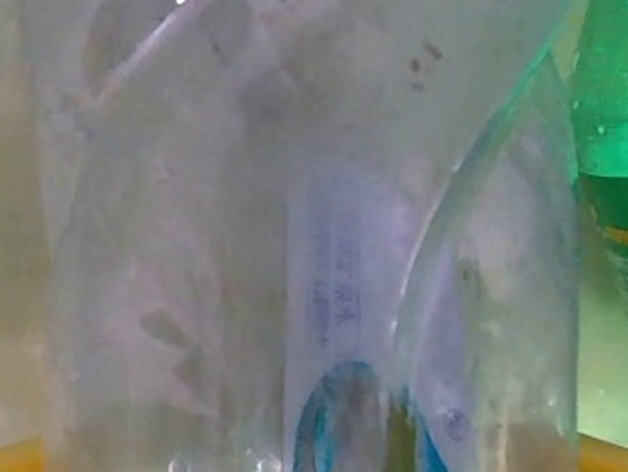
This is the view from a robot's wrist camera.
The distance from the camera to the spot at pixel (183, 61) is 2 inches.
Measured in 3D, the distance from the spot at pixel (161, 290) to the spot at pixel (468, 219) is 1 inch.
